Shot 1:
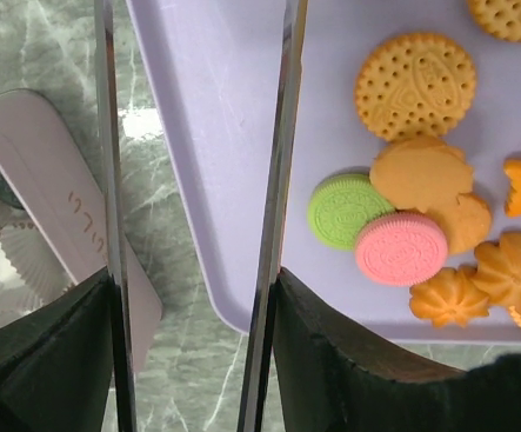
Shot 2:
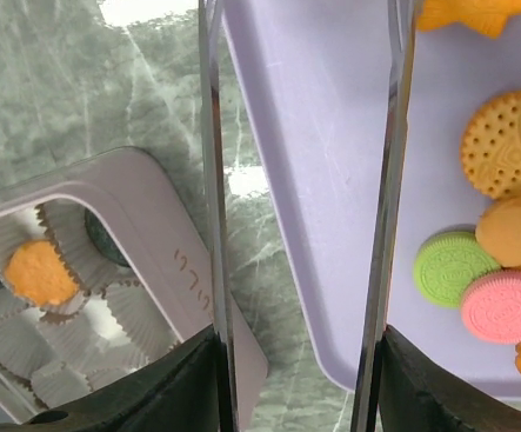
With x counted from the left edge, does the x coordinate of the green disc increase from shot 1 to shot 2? yes
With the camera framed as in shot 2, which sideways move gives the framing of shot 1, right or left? right
